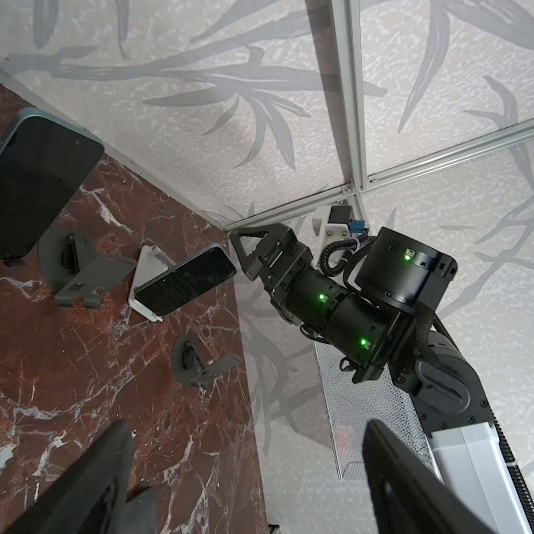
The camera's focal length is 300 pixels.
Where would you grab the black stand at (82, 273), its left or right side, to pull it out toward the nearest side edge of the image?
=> Left.
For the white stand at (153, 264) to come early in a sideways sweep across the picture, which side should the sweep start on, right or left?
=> Left.
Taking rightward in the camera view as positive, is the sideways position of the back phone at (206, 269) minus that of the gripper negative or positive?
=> Negative.
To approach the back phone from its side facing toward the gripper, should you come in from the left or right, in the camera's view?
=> Right.
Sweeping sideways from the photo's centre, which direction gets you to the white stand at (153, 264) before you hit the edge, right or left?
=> Left.
